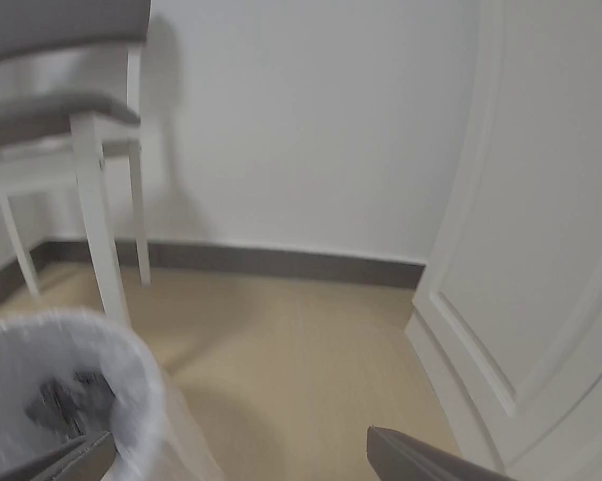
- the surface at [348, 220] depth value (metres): 0.771
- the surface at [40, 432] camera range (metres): 0.149
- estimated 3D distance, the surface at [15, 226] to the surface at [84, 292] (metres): 0.254
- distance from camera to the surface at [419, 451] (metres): 0.066
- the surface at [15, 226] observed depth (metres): 0.446
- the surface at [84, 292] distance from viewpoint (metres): 0.576
